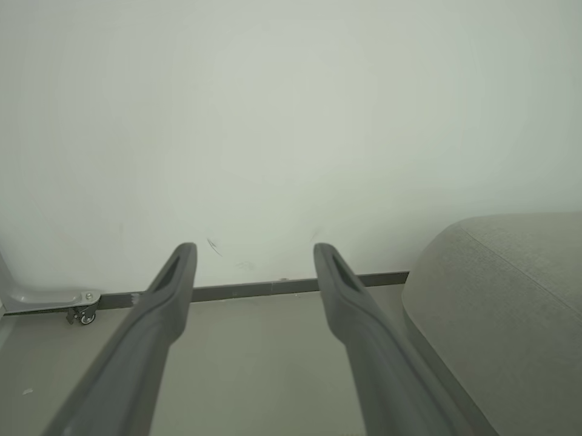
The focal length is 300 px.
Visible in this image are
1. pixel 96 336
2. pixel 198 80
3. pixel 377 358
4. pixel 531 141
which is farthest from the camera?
pixel 531 141

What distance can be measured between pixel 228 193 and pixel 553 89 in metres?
0.838

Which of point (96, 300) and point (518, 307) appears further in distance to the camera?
point (96, 300)

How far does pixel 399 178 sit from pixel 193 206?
519mm

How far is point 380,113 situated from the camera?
2.238 ft

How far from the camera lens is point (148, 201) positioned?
0.644 metres

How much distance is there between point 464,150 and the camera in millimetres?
791

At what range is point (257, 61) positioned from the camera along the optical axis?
0.564m

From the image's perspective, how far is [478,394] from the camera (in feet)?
1.697

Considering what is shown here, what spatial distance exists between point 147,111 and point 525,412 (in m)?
0.791

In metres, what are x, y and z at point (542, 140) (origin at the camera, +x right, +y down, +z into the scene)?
(0.671, -0.209, 0.833)

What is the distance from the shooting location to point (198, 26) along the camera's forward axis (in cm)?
50.9

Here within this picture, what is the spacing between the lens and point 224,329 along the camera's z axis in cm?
73.3

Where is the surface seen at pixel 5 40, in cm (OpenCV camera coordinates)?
(-49.1, -30.9, 43.5)

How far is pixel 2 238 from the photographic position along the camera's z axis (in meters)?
0.587

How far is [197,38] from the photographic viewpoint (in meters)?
0.517

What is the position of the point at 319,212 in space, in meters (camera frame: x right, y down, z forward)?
(0.071, -0.014, 0.777)

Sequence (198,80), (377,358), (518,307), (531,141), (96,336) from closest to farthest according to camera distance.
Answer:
(377,358) → (518,307) → (198,80) → (96,336) → (531,141)

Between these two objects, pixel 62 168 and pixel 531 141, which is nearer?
pixel 62 168

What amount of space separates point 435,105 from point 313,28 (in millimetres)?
337

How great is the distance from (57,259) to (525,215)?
40.42 inches

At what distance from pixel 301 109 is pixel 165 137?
11.45 inches
